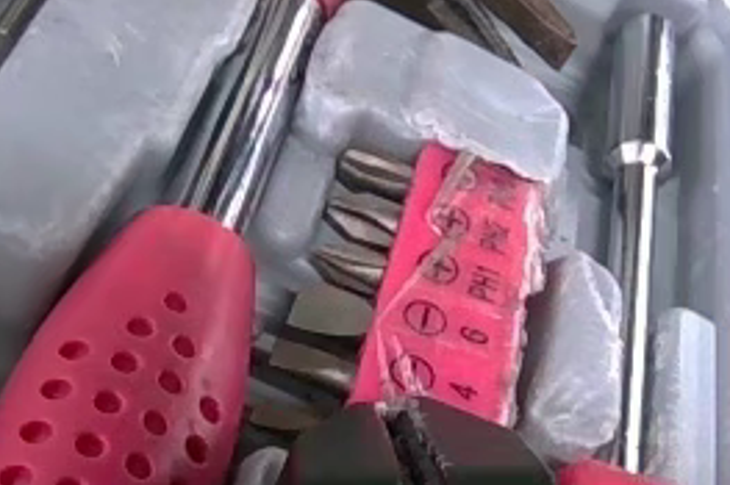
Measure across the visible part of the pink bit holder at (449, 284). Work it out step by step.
True size: about 1.7 cm
Opposite edges: (384, 271), (525, 301)
Apparent size = sqrt((525 - 384)^2 + (301 - 271)^2) = 144 px
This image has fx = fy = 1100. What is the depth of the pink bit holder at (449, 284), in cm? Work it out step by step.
Depth = focal length * true size / apparent size = 1100 * 1.7 / 144 = 13.0 cm
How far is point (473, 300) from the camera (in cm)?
12.5
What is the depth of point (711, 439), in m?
0.129
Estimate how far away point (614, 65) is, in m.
0.171
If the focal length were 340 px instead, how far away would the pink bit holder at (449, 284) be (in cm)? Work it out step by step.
Depth = focal length * true size / apparent size = 340 * 1.7 / 144 = 4.0 cm
